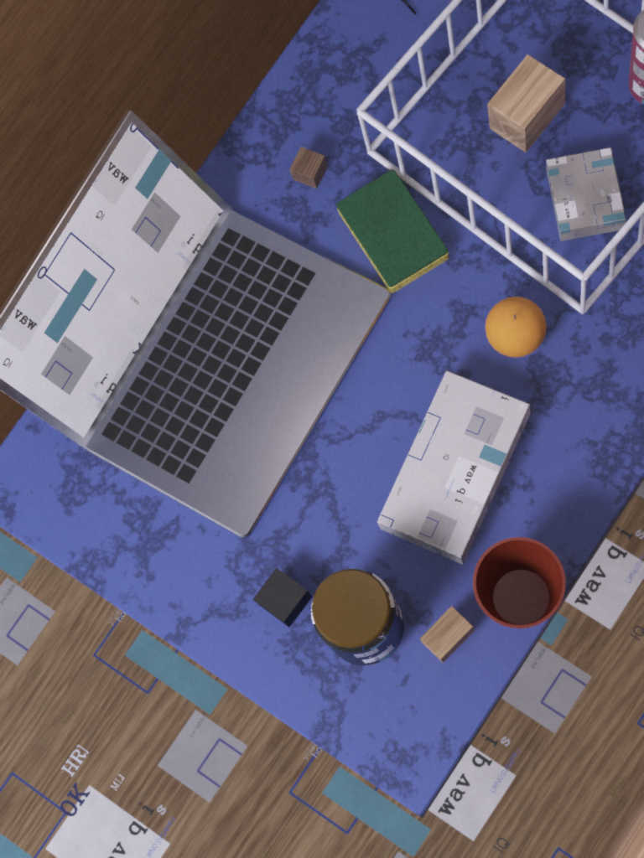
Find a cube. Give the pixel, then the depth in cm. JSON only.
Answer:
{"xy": [309, 167], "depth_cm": 188.4}

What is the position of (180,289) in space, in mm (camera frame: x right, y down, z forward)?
(-152, -150, 1885)

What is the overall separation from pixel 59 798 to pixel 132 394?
3.024 ft

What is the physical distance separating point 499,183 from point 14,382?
0.558 m

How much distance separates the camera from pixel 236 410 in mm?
1844

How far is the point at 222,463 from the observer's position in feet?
6.008

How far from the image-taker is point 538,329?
5.862ft

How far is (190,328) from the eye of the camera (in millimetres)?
1873

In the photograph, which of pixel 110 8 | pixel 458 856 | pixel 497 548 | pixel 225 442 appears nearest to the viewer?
pixel 497 548

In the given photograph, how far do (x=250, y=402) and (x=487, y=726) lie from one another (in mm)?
859

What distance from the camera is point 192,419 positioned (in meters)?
1.847

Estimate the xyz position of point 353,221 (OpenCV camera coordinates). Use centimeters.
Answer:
(3.3, -22.1, 186.6)

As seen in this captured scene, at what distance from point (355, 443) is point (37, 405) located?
1.084ft

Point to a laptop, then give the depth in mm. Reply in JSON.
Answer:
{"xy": [180, 333], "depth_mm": 1874}

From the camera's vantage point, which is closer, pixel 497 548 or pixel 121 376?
pixel 497 548

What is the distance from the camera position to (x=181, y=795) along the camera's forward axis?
8.321ft

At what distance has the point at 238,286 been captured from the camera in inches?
73.92

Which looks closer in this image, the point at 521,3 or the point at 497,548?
the point at 497,548

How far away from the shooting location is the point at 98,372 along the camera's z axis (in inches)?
72.31
